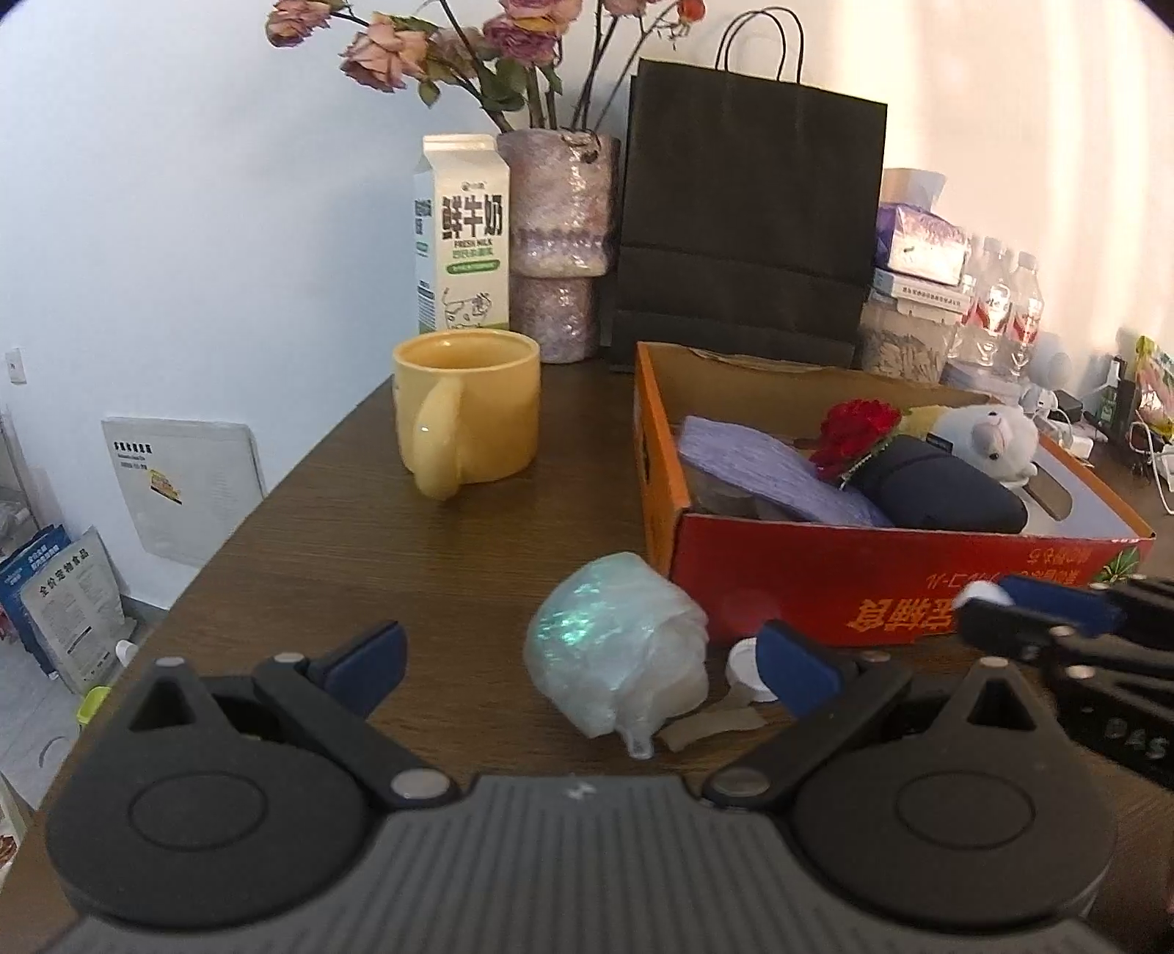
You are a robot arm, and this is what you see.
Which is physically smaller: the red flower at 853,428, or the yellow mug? red flower
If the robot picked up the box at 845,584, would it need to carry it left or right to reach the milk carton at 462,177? left
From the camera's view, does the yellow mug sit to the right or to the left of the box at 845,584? left
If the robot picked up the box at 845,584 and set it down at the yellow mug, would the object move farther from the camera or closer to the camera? farther
